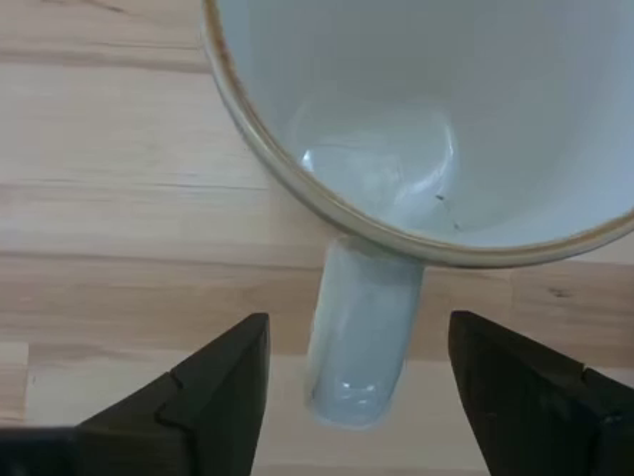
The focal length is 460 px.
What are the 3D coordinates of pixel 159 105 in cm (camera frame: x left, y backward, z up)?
(6.4, -19.0, 5.4)

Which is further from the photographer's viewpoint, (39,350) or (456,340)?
(39,350)

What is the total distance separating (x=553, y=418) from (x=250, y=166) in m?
0.148

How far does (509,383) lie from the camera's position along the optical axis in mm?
79

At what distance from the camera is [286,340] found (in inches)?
7.33

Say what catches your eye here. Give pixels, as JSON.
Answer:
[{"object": "upright cream mug", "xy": [470, 110]}]

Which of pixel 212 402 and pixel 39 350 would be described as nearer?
pixel 212 402

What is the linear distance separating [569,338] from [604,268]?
33 mm

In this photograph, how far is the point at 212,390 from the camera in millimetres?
67

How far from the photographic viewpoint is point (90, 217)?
0.185 meters

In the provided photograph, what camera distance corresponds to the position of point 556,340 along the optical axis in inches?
7.55

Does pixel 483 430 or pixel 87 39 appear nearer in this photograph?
pixel 483 430

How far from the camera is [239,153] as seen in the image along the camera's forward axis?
19.0 centimetres

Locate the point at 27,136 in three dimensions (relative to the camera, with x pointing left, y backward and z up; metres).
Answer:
(0.117, -0.186, 0.041)

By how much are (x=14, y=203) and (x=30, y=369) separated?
66 mm

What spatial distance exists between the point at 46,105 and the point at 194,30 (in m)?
0.067

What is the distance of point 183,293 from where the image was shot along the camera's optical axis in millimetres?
185

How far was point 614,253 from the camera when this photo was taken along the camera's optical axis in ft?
0.642
